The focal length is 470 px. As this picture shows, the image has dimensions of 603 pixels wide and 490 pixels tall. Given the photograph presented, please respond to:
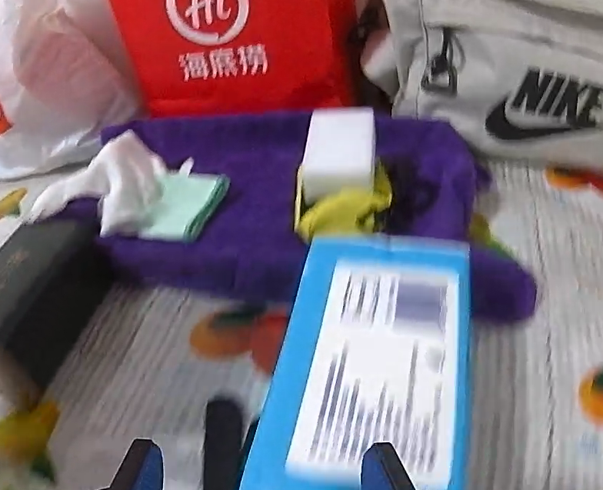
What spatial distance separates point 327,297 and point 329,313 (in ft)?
0.036

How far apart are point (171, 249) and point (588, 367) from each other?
282mm

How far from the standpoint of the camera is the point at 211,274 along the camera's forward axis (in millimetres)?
310

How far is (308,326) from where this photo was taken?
21.9cm

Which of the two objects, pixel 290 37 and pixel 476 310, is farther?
pixel 290 37

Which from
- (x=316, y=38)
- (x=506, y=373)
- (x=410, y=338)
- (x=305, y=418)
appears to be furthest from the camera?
(x=316, y=38)

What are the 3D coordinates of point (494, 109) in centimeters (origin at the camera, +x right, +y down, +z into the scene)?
(17.1, -12.5, 38.8)

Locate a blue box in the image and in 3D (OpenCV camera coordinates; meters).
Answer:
(374, 376), at (0.031, 0.055, 0.194)

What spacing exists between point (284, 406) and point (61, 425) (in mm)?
164

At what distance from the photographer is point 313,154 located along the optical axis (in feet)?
1.125

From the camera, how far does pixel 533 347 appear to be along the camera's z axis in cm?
26.3

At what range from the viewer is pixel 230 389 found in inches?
10.44

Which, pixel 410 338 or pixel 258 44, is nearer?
pixel 410 338

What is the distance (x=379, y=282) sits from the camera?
234 millimetres

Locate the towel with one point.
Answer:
[265,185]

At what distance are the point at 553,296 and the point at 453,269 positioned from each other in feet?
0.364

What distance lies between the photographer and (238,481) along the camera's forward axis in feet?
0.717

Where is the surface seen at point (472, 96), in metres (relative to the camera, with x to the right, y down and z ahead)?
(0.152, -0.136, 0.391)

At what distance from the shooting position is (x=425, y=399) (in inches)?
7.22
